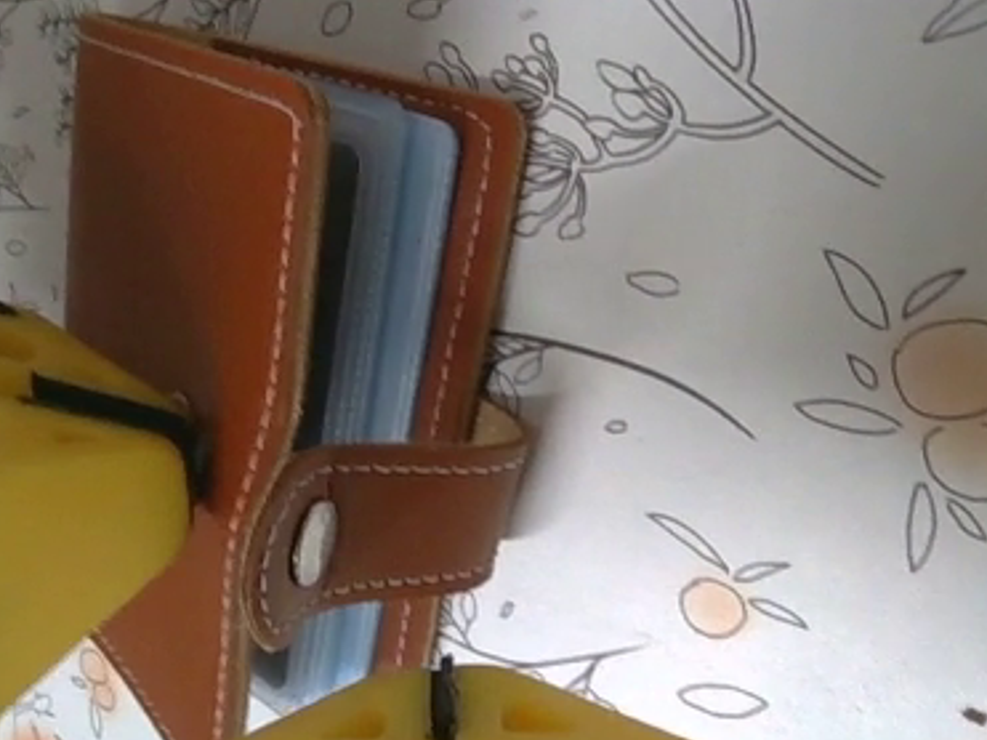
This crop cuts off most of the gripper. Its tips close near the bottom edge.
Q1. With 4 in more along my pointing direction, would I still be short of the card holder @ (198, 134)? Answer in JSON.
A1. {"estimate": false}

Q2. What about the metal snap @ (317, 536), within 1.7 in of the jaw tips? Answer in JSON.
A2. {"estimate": true}

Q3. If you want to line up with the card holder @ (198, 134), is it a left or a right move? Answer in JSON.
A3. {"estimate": "left"}

